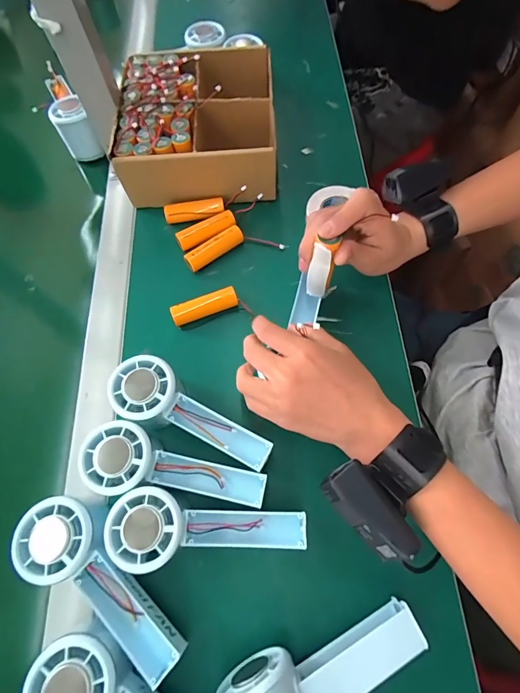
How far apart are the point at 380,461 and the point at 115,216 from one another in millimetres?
412

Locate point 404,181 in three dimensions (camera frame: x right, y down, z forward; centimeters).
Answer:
(14.1, -16.2, 35.7)

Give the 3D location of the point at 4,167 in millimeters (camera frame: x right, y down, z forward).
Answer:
(-789, -553, 1129)

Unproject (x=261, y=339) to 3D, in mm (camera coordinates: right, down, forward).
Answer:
(1, -6, 308)

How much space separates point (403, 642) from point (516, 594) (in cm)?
9.9

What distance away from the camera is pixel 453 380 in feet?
1.292

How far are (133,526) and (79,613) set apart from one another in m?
0.100

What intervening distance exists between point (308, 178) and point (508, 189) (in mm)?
228

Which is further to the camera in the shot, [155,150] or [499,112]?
[499,112]

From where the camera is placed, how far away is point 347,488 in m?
0.247

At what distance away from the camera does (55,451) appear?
3.513ft

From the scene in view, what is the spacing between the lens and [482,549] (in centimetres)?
22.9

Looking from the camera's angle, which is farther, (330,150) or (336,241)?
(330,150)

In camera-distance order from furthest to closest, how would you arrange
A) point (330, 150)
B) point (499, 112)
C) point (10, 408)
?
point (10, 408) → point (499, 112) → point (330, 150)

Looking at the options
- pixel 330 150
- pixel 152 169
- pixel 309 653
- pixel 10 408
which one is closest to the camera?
pixel 309 653

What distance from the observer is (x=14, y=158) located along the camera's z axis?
3.742 ft

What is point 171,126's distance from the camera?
0.412 metres

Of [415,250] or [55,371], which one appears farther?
[55,371]

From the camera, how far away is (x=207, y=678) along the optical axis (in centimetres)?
27.7

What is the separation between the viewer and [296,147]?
0.491m

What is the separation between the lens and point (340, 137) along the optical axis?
514mm

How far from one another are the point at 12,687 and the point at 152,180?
42.61 inches

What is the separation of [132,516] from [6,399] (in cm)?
95.9
